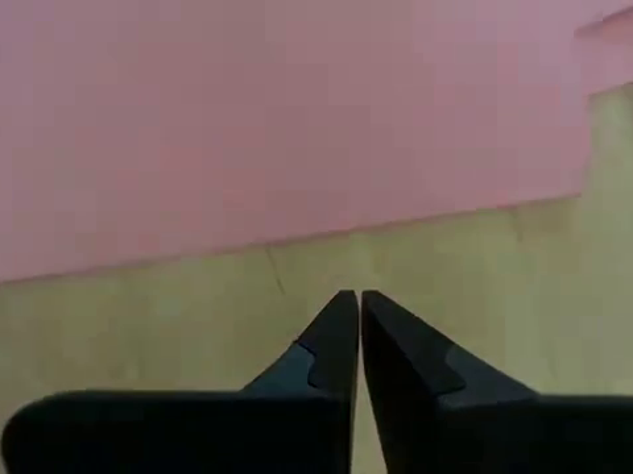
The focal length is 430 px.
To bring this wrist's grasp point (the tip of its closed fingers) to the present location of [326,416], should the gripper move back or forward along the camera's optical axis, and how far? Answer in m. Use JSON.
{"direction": "back", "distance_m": 0.075}

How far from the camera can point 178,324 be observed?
0.383 feet

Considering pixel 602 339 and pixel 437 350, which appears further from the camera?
pixel 602 339

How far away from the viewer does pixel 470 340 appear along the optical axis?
0.409ft

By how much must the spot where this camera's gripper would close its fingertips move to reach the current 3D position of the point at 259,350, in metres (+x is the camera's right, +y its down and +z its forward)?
(-0.025, 0.012, 0.009)

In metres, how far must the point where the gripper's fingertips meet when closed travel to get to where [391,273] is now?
0.020

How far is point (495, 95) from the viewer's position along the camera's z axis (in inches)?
4.90

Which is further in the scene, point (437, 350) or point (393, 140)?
point (393, 140)

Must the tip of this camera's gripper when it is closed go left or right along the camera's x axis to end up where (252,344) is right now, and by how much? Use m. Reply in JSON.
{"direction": "left", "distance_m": 0.027}

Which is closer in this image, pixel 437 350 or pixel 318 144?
pixel 437 350

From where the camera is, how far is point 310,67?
0.120m

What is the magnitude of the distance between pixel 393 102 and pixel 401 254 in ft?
0.143

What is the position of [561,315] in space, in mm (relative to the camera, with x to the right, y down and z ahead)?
(73, 23, 127)

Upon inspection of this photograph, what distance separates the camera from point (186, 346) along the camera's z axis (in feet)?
0.383

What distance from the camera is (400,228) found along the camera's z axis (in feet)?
0.401

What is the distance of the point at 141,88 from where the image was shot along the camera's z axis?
116 mm

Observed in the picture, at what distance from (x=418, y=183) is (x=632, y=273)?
0.235 feet

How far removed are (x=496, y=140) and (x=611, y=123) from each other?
37 millimetres

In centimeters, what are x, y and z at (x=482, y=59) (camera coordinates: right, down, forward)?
(4.8, -5.1, 12.4)

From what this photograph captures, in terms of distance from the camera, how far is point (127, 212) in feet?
0.379

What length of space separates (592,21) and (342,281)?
107 mm

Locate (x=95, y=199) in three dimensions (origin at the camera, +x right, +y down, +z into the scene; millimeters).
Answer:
(-60, -10, 115)

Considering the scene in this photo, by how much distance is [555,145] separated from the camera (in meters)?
0.127

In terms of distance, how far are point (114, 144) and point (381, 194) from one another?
7.5 cm
